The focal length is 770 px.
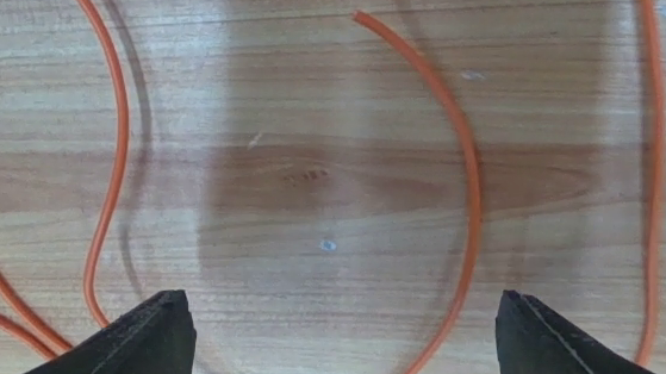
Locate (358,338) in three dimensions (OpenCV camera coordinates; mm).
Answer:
(5, 33, 165)

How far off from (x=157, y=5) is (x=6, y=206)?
0.189 ft

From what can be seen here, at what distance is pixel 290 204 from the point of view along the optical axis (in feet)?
0.497

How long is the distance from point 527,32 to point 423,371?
0.077 m

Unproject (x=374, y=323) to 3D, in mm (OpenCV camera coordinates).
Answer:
(9, 29, 162)

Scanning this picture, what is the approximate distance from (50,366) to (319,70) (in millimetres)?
67

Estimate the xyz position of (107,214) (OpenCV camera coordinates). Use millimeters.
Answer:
(-46, 6, 157)

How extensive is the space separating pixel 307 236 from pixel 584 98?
0.193 ft

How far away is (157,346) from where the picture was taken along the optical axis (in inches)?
4.83

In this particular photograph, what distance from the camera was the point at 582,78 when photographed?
0.433ft

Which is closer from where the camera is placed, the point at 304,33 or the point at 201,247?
the point at 304,33

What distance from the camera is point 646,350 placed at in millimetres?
156

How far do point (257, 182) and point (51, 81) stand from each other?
1.69 inches

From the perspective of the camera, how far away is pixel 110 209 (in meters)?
0.156

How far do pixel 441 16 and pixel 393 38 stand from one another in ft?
0.042

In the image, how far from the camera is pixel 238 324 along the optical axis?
16.8 centimetres

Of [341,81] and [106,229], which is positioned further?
[106,229]

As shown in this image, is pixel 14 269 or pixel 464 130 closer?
pixel 464 130

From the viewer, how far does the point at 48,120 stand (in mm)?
150

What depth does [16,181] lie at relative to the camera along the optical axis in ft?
0.517

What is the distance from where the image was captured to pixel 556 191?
14.3 cm
